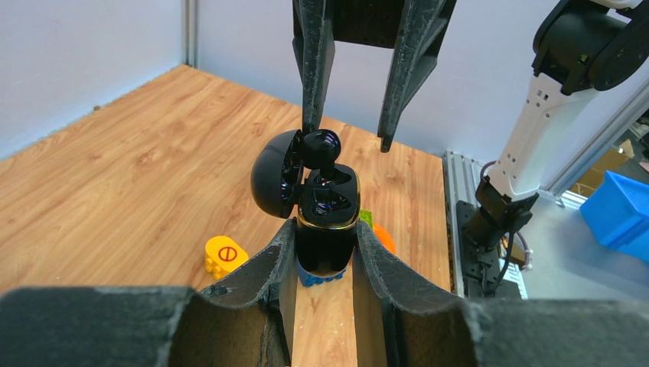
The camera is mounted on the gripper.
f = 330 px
[request] What's the length of the vector from pixel (119, 214) to pixel (320, 240)?
a. 0.672 metres b. 0.464 metres
[reply] b
[request] What's the length of the vector from pixel (463, 151) to pixel (596, 75)?
a. 0.527 metres b. 1.002 metres
[reply] a
[request] What's the length of the vector from pixel (536, 227) to pixel (629, 102)?
a. 0.087 metres b. 0.326 metres c. 0.210 metres d. 0.135 metres
[reply] b
[request] Does pixel (320, 240) or pixel (629, 102) sit farther from the camera?
a. pixel (629, 102) b. pixel (320, 240)
[reply] a
[request] If I'm looking through this camera, how far away is pixel (119, 214)?
a. 0.470 metres b. 0.224 metres
[reply] a
[request] quick q: pixel (536, 227) under 0.4 metres from the cam?
a. No b. Yes
[reply] a
